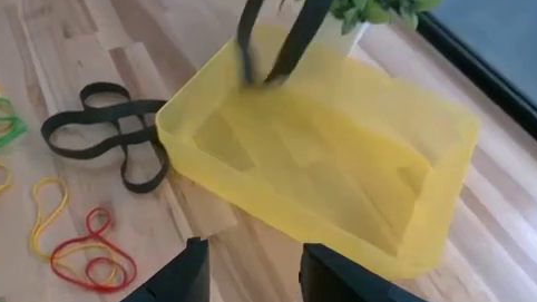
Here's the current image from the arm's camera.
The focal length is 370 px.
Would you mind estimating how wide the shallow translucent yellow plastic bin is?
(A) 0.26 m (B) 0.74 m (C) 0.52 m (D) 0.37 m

A

